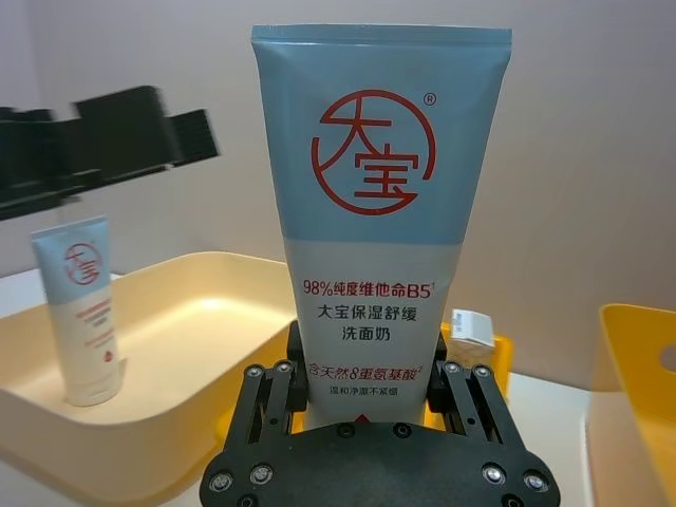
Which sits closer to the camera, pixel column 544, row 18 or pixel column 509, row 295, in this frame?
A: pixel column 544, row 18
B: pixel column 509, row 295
A
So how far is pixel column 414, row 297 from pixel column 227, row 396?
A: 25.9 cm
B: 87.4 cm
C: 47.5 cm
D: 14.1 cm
A
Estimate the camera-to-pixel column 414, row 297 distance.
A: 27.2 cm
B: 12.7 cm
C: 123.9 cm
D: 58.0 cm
B
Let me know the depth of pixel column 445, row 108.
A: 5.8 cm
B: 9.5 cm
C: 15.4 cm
B
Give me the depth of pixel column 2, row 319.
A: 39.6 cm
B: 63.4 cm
A
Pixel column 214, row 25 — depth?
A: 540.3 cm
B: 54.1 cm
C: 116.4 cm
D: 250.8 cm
B
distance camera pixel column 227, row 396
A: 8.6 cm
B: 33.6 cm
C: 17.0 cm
B
